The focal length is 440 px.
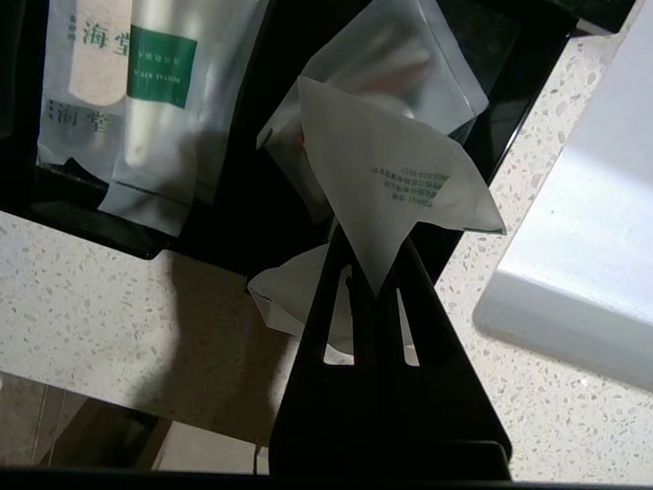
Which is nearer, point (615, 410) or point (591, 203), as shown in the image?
point (615, 410)

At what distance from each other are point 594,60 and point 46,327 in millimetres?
331

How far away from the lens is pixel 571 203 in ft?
1.25

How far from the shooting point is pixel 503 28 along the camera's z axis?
19.1 cm

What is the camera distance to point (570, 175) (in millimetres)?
377

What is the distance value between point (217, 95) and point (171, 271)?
0.10m

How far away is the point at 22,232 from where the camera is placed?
24.1 centimetres

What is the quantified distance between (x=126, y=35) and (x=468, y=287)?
0.21m

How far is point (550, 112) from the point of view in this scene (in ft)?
0.73

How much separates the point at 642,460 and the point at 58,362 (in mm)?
392

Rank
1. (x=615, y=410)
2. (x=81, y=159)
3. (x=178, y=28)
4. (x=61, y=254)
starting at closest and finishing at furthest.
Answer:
(x=178, y=28)
(x=81, y=159)
(x=61, y=254)
(x=615, y=410)

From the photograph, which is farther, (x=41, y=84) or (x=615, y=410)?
(x=615, y=410)

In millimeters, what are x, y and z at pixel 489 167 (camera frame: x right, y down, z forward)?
(68, -32, 184)

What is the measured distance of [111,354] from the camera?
10.56 inches

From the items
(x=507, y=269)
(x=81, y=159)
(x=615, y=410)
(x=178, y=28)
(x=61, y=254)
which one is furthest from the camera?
(x=507, y=269)

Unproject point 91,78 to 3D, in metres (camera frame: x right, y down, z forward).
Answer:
(-0.099, -0.070, 0.188)

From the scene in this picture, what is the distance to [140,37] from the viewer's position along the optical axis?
17.7 centimetres

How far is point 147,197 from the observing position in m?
0.21

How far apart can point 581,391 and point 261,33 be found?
0.28m

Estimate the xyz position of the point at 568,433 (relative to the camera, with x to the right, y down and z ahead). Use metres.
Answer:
(0.162, 0.126, 0.290)

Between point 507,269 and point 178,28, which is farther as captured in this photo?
point 507,269

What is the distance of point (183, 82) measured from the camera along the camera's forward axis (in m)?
0.19

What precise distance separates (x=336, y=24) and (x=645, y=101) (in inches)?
12.25
